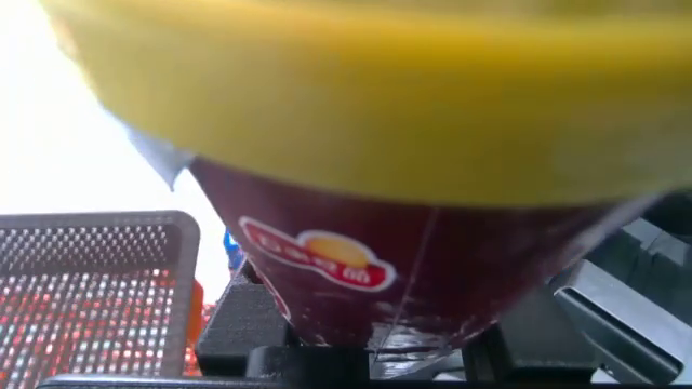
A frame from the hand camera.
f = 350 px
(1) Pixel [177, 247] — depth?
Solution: Approx. 37.9 cm.
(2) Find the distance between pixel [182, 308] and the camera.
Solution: Approx. 31.9 cm.
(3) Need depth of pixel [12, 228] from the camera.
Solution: Approx. 35.1 cm.
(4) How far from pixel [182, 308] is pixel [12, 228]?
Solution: Approx. 20.2 cm.
